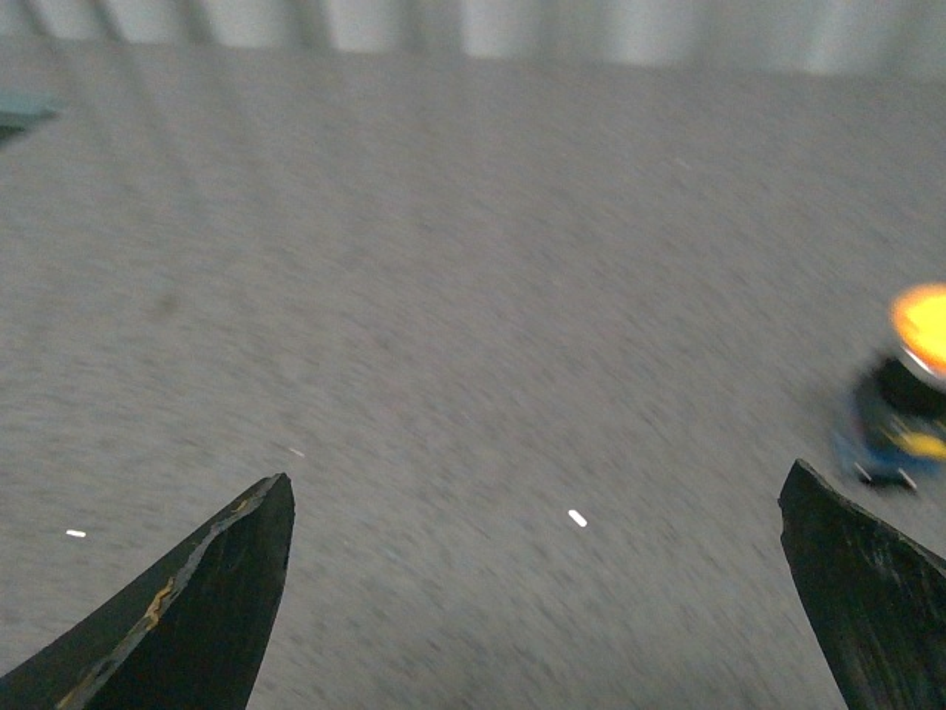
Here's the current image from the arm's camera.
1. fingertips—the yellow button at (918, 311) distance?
7.1 in
